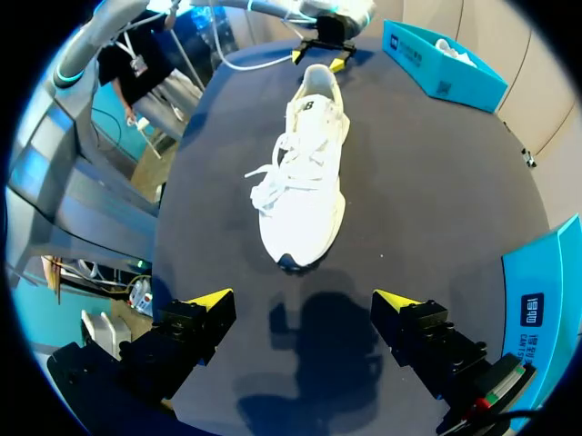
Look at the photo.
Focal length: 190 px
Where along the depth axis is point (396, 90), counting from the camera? 0.345 meters from the camera.
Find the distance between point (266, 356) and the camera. 0.211 meters from the camera.
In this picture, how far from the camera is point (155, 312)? Close to 0.247 meters.
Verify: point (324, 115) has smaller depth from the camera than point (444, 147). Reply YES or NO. YES
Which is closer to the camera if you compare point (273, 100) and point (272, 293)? That would be point (272, 293).
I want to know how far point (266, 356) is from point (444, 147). Just about 0.466 meters.
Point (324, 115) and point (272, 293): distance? ~0.255 meters
